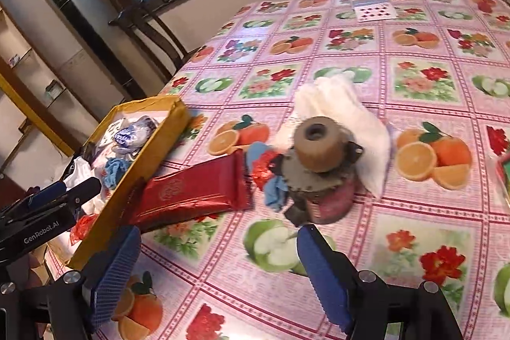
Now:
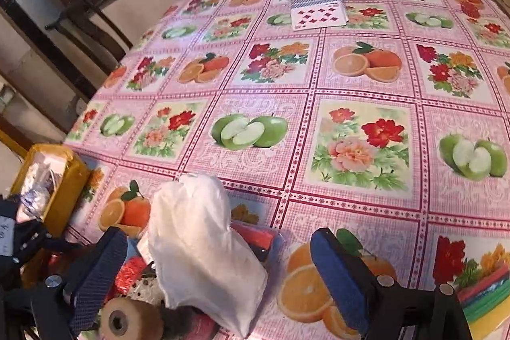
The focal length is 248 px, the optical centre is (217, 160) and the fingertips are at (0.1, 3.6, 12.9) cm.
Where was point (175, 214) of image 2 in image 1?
[317, 102]
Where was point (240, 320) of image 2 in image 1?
[376, 180]
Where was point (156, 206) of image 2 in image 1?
[299, 100]
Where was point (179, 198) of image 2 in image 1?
[319, 91]
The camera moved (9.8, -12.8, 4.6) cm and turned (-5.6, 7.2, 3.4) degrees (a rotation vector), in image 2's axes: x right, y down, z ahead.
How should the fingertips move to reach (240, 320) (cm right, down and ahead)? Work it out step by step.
Same point in image 1: (376, 180)
Lens distortion: too large to triangulate
Depth by eye ≈ 15.4 cm
Right of the camera ≈ 1.7 cm
Down from the camera ≈ 11.8 cm
From the fingertips = (right, down, depth) - fingertips = (1.7, 11.8, 15.4) - (0.1, 3.6, 12.9) = (1.6, 8.2, 2.5) cm
If I closed now, would that point be between the fingertips? no
